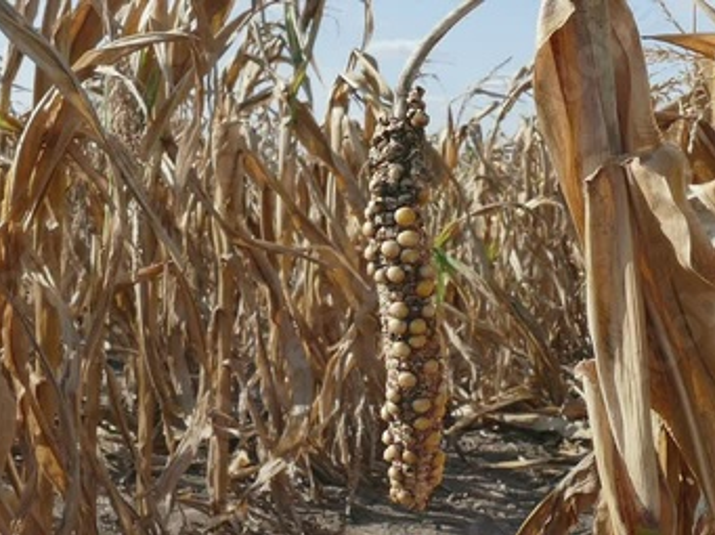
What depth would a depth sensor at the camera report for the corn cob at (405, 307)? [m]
0.849 meters
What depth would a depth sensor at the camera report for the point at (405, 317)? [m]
0.850 meters
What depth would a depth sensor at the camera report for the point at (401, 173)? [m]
0.822 meters
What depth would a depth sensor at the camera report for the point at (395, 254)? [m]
0.831 meters
